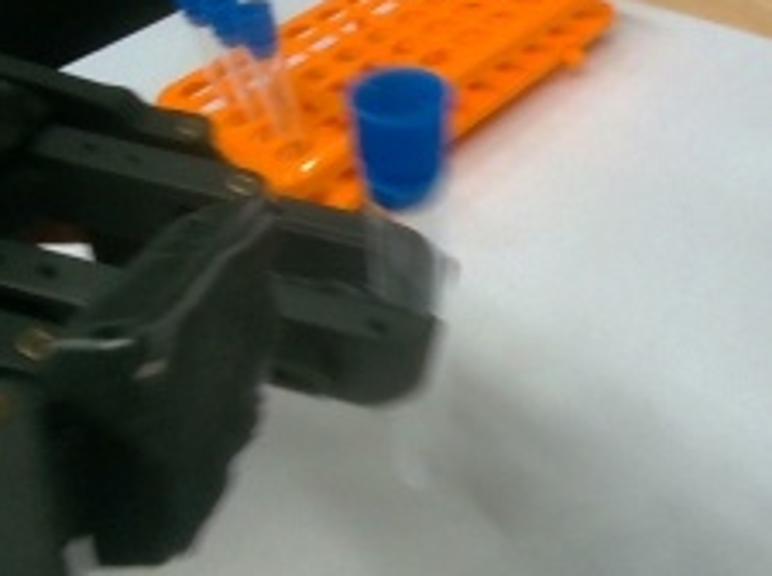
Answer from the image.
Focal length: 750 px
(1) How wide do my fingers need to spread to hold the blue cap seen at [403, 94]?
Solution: 1.4 cm
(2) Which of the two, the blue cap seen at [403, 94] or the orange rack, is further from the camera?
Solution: the orange rack
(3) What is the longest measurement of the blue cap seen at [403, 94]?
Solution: 2.2 cm
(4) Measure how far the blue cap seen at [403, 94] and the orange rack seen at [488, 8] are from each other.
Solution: 29.9 cm
